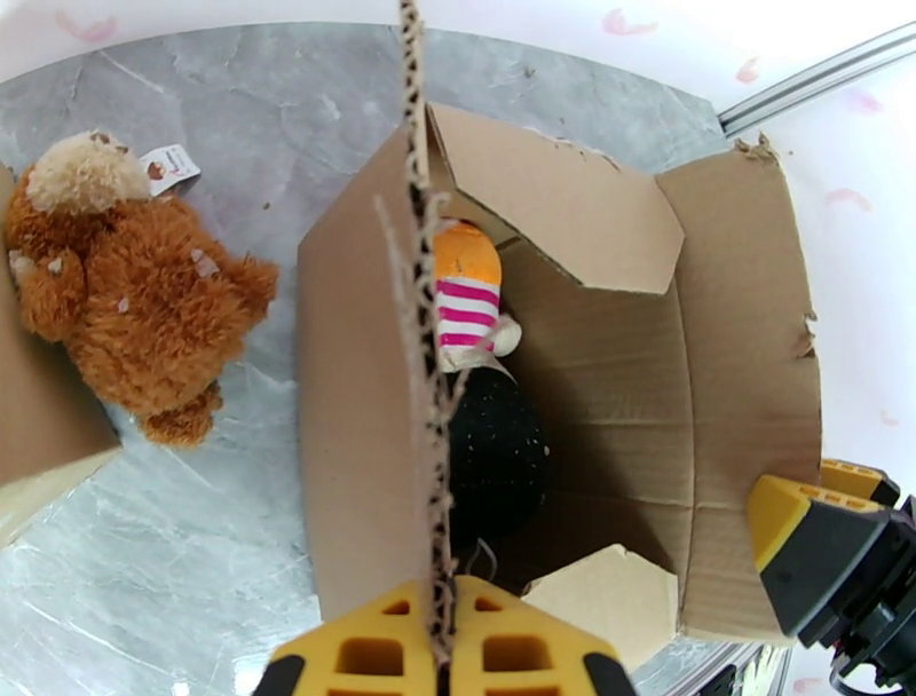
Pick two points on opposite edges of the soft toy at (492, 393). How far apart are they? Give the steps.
Physical size ≈ 15.1 cm
Edges: (481, 231), (502, 535)
Size in pixels = √((502 − 481)² + (535 − 231)²) = 305 px
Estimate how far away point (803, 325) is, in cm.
15.2
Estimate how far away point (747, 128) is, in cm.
54.2
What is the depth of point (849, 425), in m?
0.475
